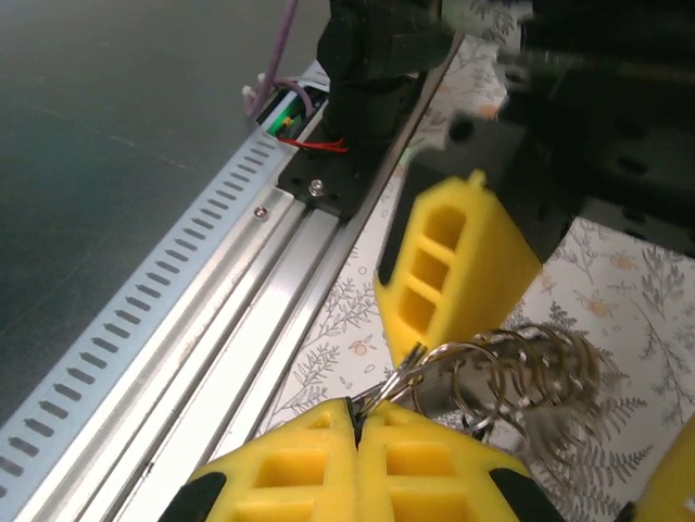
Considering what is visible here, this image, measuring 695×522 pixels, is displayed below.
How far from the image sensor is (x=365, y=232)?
341 millimetres

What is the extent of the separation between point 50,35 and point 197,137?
8.35 inches

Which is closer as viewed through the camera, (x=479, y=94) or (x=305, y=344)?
(x=305, y=344)

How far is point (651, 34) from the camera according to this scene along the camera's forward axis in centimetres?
8.0

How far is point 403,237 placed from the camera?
0.11 m

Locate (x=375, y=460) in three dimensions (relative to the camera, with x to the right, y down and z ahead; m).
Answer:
(0.004, 0.032, 0.067)

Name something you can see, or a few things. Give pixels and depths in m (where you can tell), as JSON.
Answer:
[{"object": "keyring", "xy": [510, 375]}, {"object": "slotted metal rail", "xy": [217, 294], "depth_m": 0.298}]

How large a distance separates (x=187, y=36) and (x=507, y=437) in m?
0.48

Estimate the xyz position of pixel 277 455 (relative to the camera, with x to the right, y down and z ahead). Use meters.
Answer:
(-0.012, 0.033, 0.071)

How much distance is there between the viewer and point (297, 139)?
0.39 metres

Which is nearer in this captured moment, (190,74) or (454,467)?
(454,467)

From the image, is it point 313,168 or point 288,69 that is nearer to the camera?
point 313,168

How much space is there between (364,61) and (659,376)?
309mm

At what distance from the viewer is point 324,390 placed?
0.27m

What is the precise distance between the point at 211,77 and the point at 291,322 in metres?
0.28

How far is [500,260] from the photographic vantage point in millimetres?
110

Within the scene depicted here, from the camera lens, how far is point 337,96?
0.34 metres

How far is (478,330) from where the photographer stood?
11.8 centimetres
